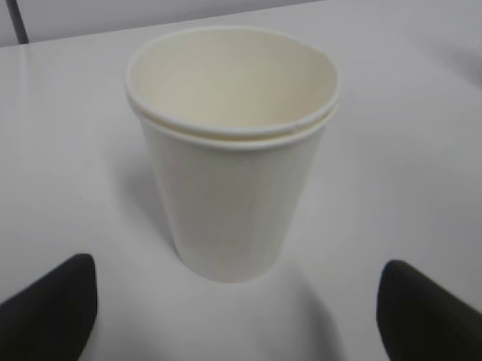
Query: State the up/down offset of the matt white paper cup at (233, 103) from the gripper's pointing line in the gripper's own frame. Report lengths in cm. Use a full sentence.
Result: In the wrist camera image, the vertical offset of the matt white paper cup at (233, 103) from the gripper's pointing line is 3.9 centimetres up.
Query: if the hand moves 4.7 centimetres straight ahead, does it still fall short of the matt white paper cup at (233, 103)
True or false?
Result: true
Query: By how much, and which way, is the matt white paper cup at (233, 103) off to the side of the gripper in cm? Use a full sentence.
Result: For the fingers to line up with the matt white paper cup at (233, 103), the hand should shift 0.3 centimetres left.
